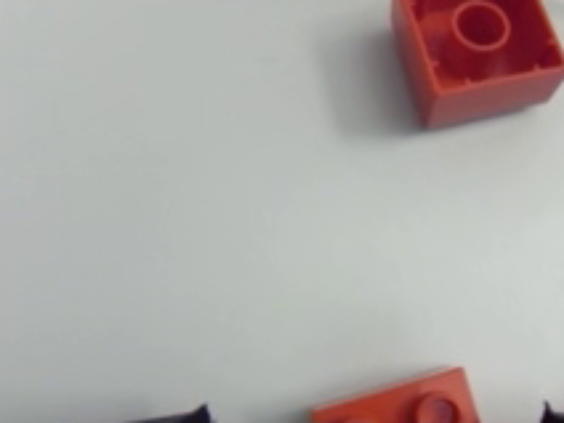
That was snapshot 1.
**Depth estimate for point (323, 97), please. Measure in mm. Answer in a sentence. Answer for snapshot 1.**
Point (323, 97) appears at a camera distance of 146 millimetres.

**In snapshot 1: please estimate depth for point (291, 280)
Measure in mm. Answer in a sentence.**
Measured from the camera, point (291, 280) is 136 millimetres away.

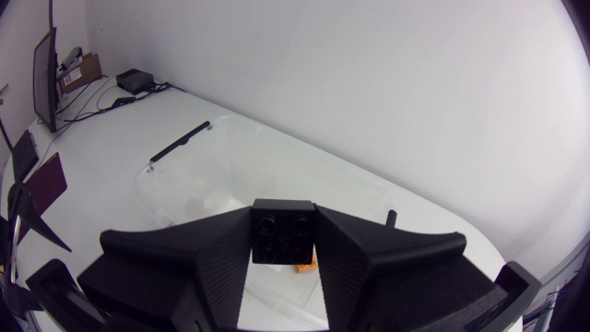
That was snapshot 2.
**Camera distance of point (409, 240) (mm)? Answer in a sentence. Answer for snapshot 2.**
The distance from the camera to point (409, 240) is 46 millimetres.

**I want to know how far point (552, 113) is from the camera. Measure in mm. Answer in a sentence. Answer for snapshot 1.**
The camera depth at point (552, 113) is 138 millimetres.

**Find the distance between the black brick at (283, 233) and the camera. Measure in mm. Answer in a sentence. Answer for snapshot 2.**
The black brick at (283, 233) is at a depth of 96 millimetres.

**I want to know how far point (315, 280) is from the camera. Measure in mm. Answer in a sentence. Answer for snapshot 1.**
The depth of point (315, 280) is 136 millimetres.

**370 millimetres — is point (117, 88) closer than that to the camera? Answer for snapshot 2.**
No

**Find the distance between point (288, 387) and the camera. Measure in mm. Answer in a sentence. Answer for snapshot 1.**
Relative to the camera, point (288, 387) sits at a depth of 131 millimetres.

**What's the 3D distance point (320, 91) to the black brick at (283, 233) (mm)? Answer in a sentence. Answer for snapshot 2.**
Taking depth into account, point (320, 91) and the black brick at (283, 233) are 450 millimetres apart.

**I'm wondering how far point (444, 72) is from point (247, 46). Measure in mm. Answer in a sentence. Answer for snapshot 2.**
Measured point to point, point (247, 46) and point (444, 72) are 495 millimetres apart.

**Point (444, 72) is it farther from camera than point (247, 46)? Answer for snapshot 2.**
No

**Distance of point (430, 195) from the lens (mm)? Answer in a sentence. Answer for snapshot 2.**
From the lens, point (430, 195) is about 476 millimetres away.

